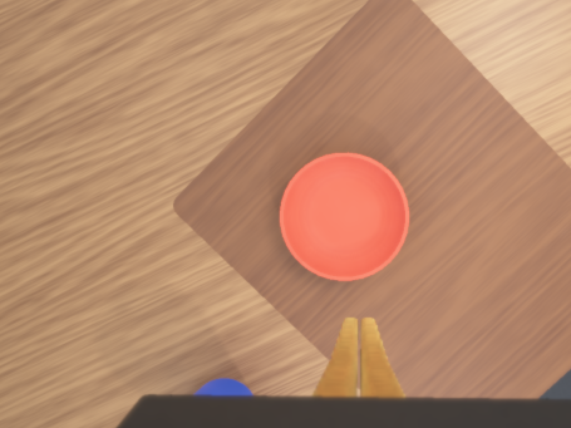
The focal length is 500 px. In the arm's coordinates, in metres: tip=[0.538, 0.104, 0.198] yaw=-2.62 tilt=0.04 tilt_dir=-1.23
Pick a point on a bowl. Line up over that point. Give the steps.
Bowl: pixel (344, 216)
Where the gripper would land: (358, 216)
Error right in the picture ≈ -0.012 m
Error up in the picture ≈ 0.000 m
Picture right, in the arm's axes = (cos(yaw), sin(yaw)) = (cos(-2.62), sin(-2.62)) = (-0.867, -0.498)
Picture up, in the arm's axes = (-sin(yaw), cos(yaw)) = (0.498, -0.867)
Move = error right × picture right + error up × picture up = -0.012 × (-0.867, -0.498) + 0.000 × (0.498, -0.867) = (0.010, 0.006) m
Target = tip + move = (0.538, 0.104) + (0.010, 0.006) = (0.548, 0.110) m
Distance to move = √(0.010² + 0.006²) = 0.012 m
Already lined up (within 0.02 m)? 0.012 < 0.02, so yes
